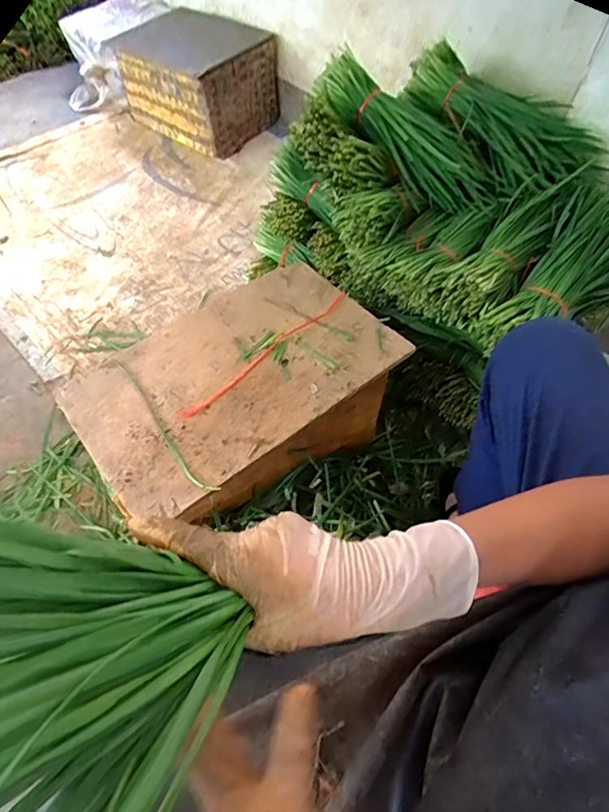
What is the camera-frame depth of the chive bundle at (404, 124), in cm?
88.7
